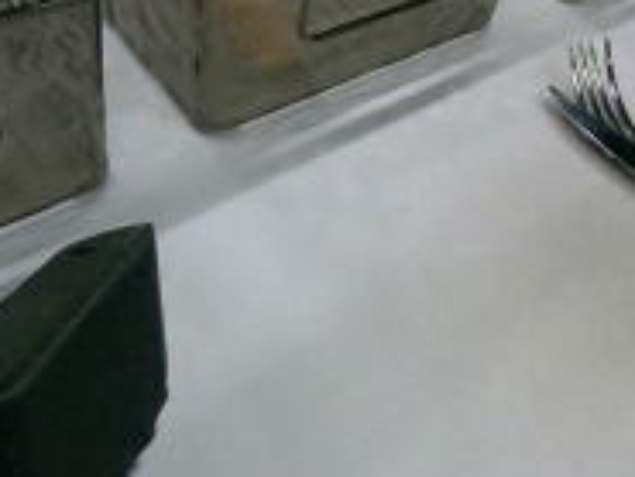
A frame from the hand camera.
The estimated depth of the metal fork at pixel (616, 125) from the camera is 296 mm.
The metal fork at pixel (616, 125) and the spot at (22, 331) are 274 mm apart.
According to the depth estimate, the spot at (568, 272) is 250 mm from the camera.
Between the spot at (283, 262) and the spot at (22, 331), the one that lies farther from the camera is the spot at (283, 262).
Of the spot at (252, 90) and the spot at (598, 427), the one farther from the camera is the spot at (252, 90).
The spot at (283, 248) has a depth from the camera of 239 mm.
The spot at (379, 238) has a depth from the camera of 247 mm.
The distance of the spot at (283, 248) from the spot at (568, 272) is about 98 mm.
